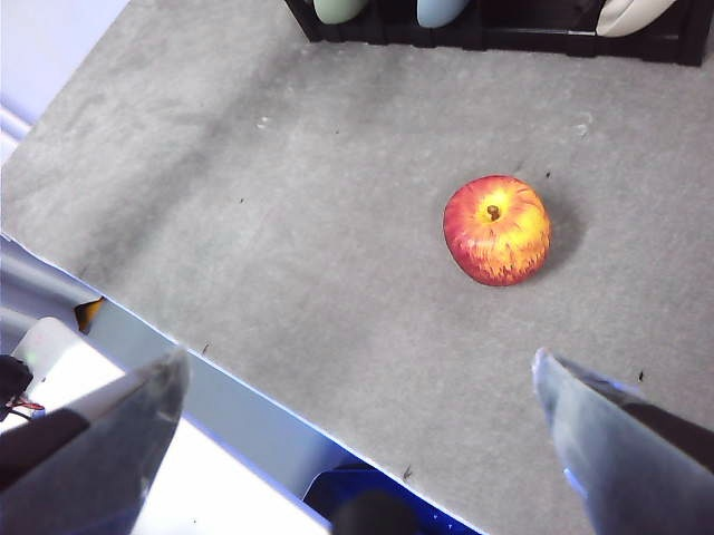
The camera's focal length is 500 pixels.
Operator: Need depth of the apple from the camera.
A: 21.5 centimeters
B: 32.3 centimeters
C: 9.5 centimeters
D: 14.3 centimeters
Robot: B: 32.3 centimeters
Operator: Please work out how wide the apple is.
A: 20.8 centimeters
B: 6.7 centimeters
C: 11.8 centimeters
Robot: B: 6.7 centimeters
